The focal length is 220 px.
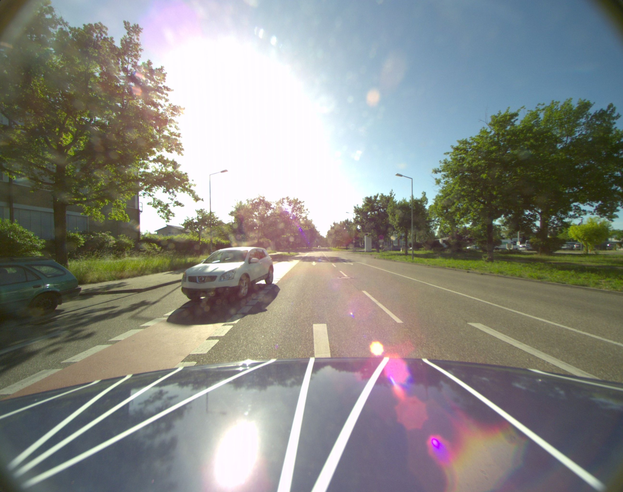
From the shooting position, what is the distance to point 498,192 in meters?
12.3

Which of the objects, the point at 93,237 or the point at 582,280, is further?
the point at 93,237

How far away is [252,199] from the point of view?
46.0 meters

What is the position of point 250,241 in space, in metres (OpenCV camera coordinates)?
(-21.03, -2.32, 74.10)

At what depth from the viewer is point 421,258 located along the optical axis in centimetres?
2402

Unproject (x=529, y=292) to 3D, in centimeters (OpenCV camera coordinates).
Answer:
(793, 162, 800)

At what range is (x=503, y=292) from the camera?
25.8 feet

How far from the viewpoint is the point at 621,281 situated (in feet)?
26.5

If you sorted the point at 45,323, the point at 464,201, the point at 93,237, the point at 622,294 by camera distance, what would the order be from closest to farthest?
1. the point at 45,323
2. the point at 622,294
3. the point at 464,201
4. the point at 93,237

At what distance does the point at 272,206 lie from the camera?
158 ft

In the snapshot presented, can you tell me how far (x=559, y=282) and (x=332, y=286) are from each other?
30.4 feet

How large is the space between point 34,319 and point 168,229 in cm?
7996

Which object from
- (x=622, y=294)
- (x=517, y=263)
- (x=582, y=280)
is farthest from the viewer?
(x=517, y=263)

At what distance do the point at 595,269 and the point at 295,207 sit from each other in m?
33.7

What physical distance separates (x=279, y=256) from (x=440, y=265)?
21.5 meters

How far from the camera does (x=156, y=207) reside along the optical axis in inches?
598

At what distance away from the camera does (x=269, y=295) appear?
760 cm

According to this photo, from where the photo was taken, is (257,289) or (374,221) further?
(374,221)

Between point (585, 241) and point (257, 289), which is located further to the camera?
point (585, 241)

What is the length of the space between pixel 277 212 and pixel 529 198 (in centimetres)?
3463

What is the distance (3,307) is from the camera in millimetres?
4751

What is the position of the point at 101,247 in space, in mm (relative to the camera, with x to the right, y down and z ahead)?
(-17477, -67, 18113)

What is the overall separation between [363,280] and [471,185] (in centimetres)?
902
